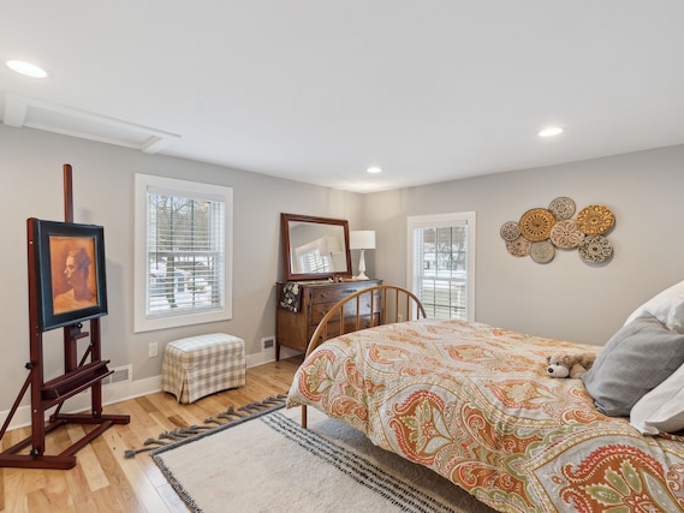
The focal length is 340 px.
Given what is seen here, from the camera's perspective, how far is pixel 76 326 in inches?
98.8

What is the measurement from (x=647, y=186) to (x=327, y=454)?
3.49 m

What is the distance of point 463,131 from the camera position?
2662mm

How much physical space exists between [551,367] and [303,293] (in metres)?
2.59

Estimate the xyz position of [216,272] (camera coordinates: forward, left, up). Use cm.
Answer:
(374, 136, -17)

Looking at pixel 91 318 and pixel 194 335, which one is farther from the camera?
pixel 194 335

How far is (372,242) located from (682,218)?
10.2ft

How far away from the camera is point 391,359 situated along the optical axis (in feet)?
6.84

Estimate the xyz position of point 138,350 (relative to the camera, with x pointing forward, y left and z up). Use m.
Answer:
(3.18, 1.89, -0.87)

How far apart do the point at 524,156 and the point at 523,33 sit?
2078mm

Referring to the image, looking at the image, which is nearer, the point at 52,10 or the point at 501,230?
the point at 52,10

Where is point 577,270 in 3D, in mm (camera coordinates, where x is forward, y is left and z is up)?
(3424, -2333, -144)

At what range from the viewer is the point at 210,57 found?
1.68 metres

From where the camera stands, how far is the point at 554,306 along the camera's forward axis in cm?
359

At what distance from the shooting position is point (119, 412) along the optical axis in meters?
2.85

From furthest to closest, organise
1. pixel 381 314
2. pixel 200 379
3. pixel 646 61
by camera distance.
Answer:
pixel 381 314
pixel 200 379
pixel 646 61

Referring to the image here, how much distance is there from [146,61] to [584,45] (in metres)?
2.09

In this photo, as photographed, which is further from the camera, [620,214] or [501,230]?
[501,230]

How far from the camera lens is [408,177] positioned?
422cm

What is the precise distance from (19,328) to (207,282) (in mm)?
1494

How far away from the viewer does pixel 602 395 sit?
4.87 feet

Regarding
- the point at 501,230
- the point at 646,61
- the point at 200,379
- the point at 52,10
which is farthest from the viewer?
the point at 501,230

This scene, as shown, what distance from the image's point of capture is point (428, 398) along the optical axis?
1.77 meters
